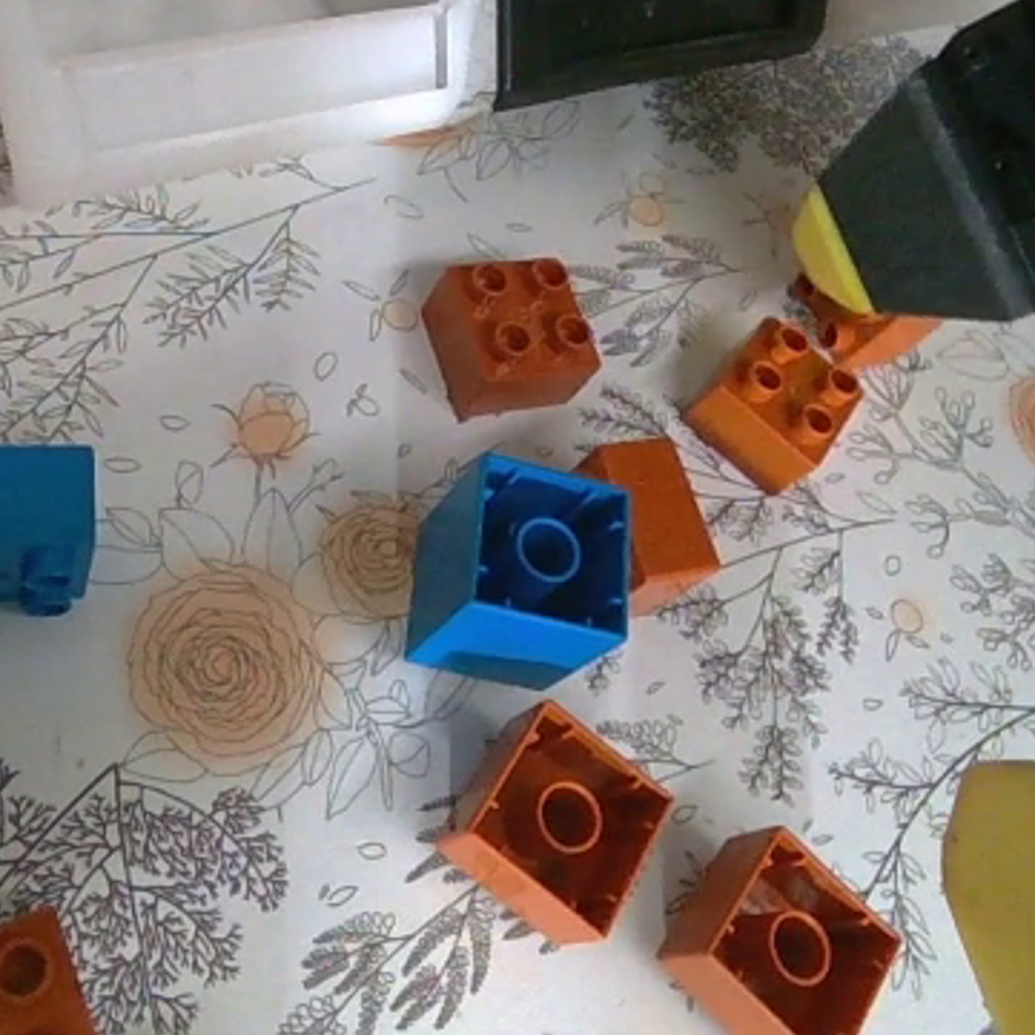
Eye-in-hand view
the move from the blue brick at 526,543 to the orange brick at 560,821 in camera left/right, up/down, forward/back? Answer in cm. Use signs: + is right and down and forward. Answer: 0.6, 5.3, -0.4
Can you confirm whether the orange brick at 560,821 is wider than 5 cm? True or false? Answer: false
